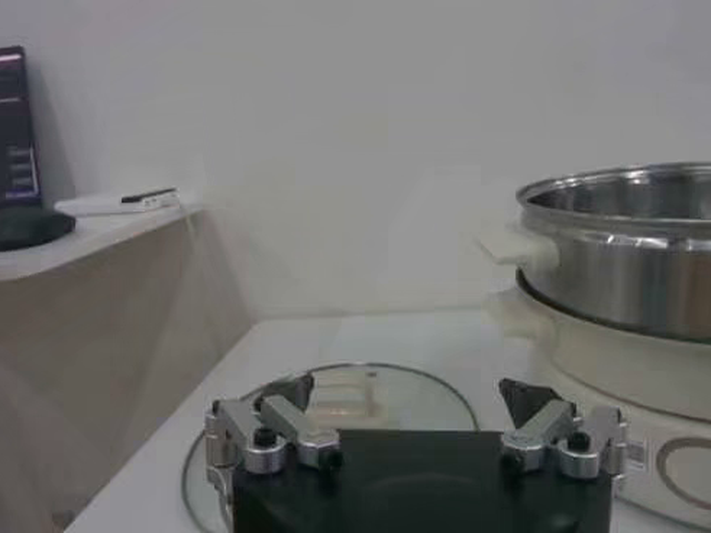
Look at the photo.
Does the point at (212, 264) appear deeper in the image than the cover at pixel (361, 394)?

yes

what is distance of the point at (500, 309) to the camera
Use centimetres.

about 40.5 centimetres

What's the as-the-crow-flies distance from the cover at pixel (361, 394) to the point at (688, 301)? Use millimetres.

about 362 millimetres

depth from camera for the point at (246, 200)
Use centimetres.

about 77.2 centimetres

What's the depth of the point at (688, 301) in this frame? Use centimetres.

about 26.7 centimetres

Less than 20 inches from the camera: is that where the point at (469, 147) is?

no

